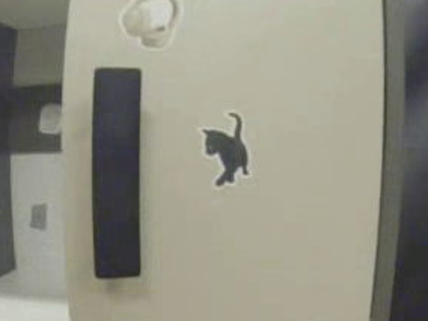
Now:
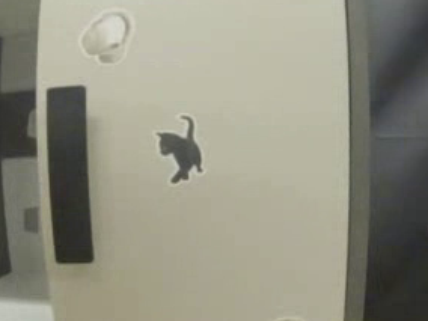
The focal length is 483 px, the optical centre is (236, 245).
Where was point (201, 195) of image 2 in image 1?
[241, 196]
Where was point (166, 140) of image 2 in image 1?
[213, 139]
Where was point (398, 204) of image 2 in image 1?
[402, 212]
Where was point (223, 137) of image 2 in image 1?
[265, 139]
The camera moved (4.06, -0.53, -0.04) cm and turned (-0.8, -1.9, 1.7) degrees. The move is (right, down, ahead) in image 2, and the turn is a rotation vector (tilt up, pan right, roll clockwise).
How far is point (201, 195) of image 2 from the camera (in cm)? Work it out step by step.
Match in image 1: (241, 196)
Lens distortion: too large to triangulate
Depth ≈ 38.0 cm
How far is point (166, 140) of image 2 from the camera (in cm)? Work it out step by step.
Match in image 1: (213, 139)
Lens distortion: too large to triangulate
Depth ≈ 36.8 cm
